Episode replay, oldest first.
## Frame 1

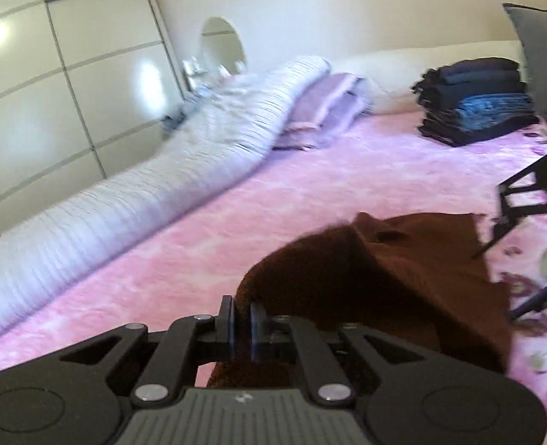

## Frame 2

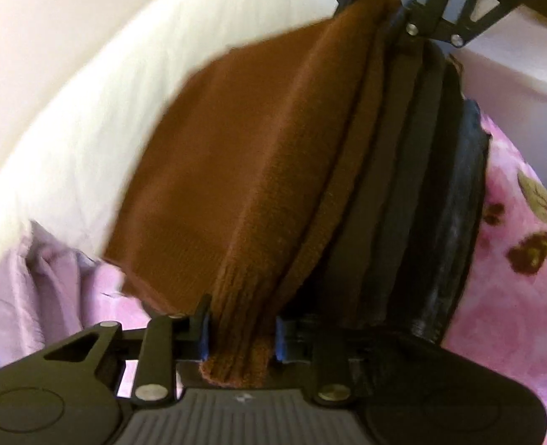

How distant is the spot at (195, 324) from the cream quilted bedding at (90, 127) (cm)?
approx. 37.4 cm
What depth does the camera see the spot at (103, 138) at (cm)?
approx. 35.8 cm
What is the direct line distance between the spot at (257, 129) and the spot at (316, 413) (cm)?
approx. 17.9 cm
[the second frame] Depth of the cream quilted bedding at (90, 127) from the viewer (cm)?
approx. 35.4 cm
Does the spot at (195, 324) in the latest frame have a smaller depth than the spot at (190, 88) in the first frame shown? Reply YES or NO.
YES
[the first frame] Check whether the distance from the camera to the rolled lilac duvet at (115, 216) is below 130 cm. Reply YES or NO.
YES
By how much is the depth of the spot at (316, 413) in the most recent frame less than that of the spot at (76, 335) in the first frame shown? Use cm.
34.3 cm
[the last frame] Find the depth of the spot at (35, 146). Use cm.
approx. 37.5 cm
